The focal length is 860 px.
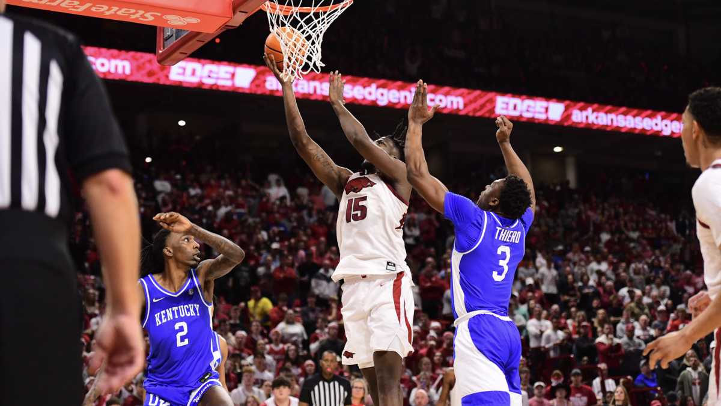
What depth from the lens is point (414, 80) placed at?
2102 cm

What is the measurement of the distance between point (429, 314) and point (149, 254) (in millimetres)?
10865

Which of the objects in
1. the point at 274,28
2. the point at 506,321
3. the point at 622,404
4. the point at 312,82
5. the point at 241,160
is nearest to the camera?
the point at 506,321

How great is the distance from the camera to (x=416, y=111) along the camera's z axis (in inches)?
211

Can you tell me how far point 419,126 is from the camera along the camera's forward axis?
5320 mm

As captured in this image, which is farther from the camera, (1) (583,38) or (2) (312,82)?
(1) (583,38)

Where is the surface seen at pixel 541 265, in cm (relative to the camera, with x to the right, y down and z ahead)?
(386, 134, 1838)

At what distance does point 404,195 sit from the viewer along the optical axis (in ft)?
19.0

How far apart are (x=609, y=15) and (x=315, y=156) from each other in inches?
992

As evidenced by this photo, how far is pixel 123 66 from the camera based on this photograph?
1750 cm

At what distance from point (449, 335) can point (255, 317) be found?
3207 mm

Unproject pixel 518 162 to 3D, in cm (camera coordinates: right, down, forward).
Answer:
(112, -28, 606)

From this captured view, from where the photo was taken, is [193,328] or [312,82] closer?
[193,328]

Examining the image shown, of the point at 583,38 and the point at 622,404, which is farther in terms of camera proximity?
the point at 583,38

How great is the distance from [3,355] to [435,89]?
1943 cm

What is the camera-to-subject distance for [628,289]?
17.4 m

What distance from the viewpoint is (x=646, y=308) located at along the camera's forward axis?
1638 centimetres

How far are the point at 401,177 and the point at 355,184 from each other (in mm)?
315

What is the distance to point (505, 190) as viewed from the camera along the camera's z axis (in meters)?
5.29

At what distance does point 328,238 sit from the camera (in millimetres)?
18281

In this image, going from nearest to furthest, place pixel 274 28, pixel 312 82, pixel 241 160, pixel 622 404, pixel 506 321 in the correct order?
pixel 506 321 < pixel 274 28 < pixel 622 404 < pixel 312 82 < pixel 241 160

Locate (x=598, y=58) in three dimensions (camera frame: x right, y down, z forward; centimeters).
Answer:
(712, -432, 2575)

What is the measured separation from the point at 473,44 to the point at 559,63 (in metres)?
3.02
